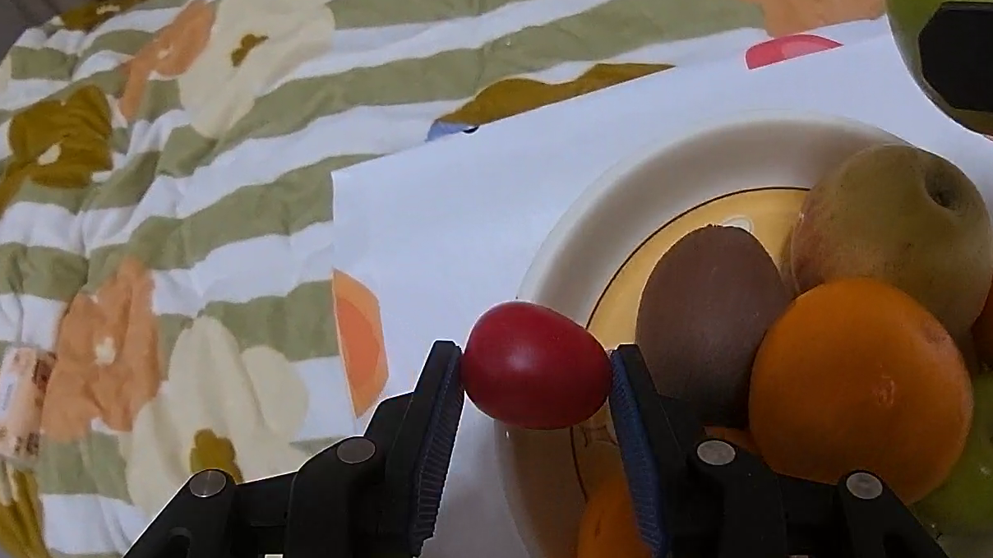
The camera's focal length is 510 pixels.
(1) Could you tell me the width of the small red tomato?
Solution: 3.5 cm
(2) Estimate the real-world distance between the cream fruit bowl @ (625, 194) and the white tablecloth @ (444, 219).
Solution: 8.1 cm
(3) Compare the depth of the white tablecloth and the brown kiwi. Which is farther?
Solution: the white tablecloth
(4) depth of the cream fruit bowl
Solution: 16.5 cm
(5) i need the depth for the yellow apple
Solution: 11.0 cm
